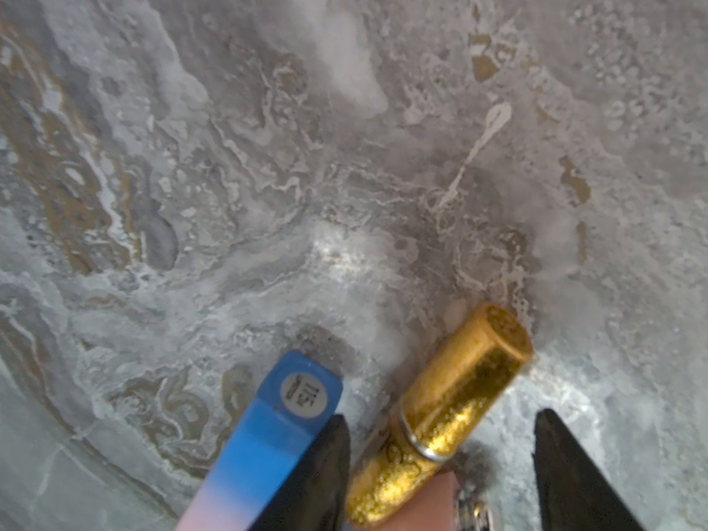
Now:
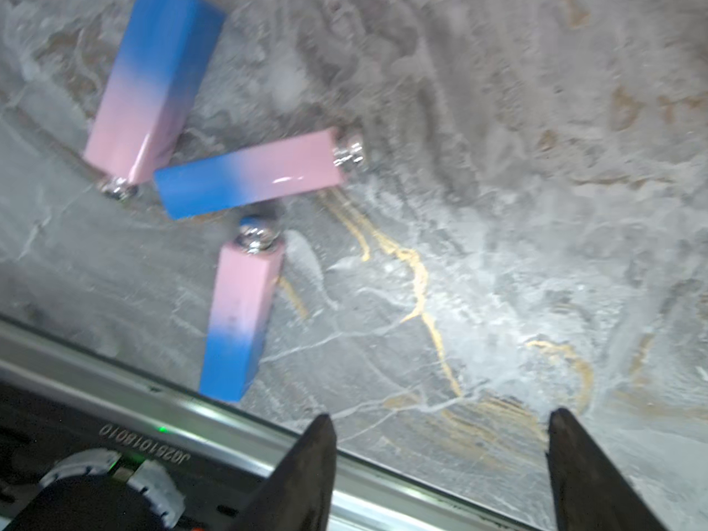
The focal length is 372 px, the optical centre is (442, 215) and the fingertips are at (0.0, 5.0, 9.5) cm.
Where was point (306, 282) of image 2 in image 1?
out of view
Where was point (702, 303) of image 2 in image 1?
out of view
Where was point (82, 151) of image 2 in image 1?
[154, 486]
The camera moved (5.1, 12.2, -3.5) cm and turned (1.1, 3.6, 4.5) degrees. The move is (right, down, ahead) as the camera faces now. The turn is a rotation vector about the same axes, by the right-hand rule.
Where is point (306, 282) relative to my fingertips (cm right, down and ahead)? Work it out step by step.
Match in image 1: out of view, so can't triangulate
Depth by eye: about 17.1 cm
Right of the camera: about -6.3 cm
Down from the camera: about 2.9 cm
Offset = (right, down, depth) - fingertips = (-6.3, 2.9, 17.1) - (0.0, 5.0, 9.5) = (-6.3, -2.1, 7.6) cm
If I closed now, would that point be between the fingertips? no
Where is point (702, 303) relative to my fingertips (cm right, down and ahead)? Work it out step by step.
Match in image 1: out of view, so can't triangulate
Depth by eye: about 18.0 cm
Right of the camera: about 12.6 cm
Down from the camera: about 4.0 cm
Offset = (right, down, depth) - fingertips = (12.6, 4.0, 18.0) - (0.0, 5.0, 9.5) = (12.6, -1.0, 8.5) cm
If I closed now, would that point be between the fingertips? no
